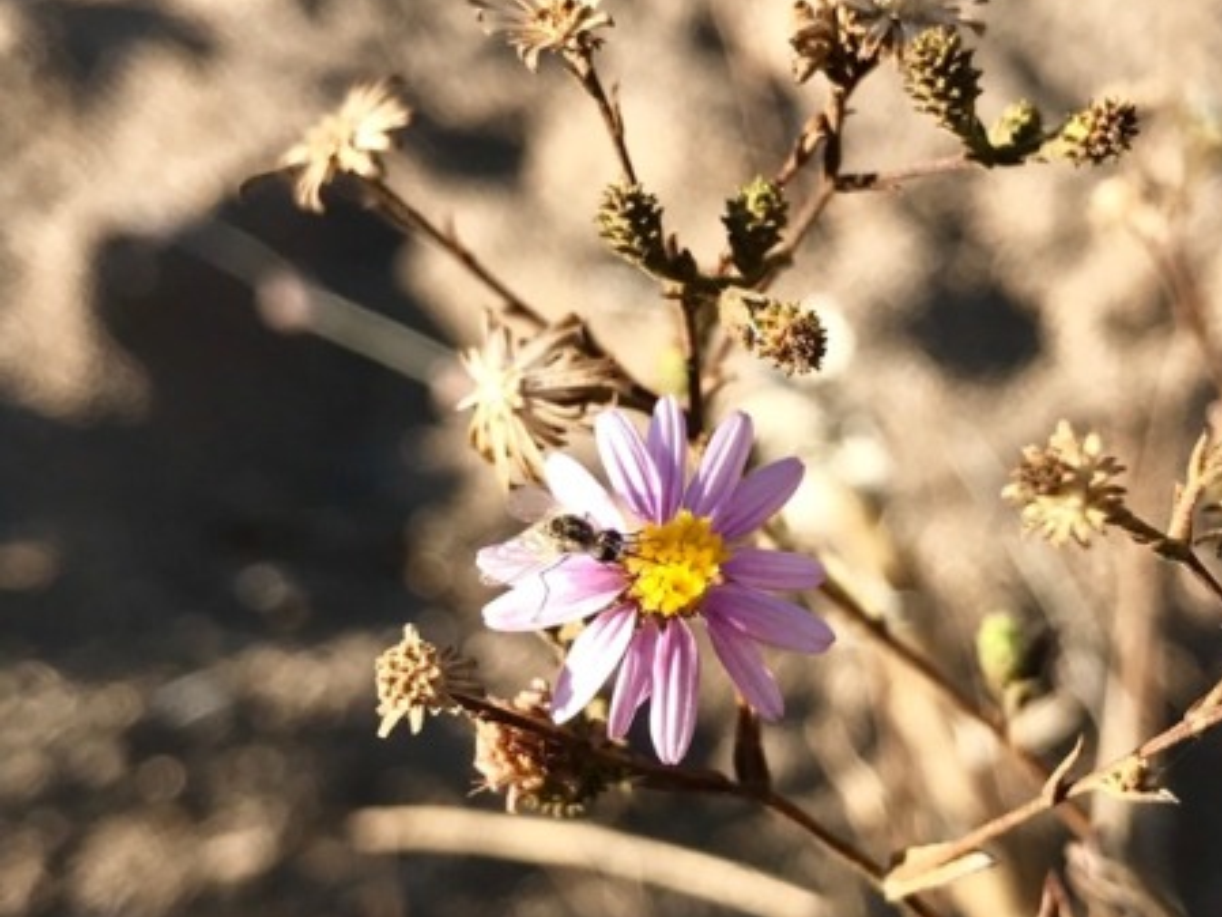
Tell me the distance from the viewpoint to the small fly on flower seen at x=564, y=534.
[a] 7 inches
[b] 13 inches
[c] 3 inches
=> [a]
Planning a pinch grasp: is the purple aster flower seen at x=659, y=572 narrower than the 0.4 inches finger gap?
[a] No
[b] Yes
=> [a]
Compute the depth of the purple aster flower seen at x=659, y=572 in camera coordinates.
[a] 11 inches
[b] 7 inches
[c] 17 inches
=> [b]
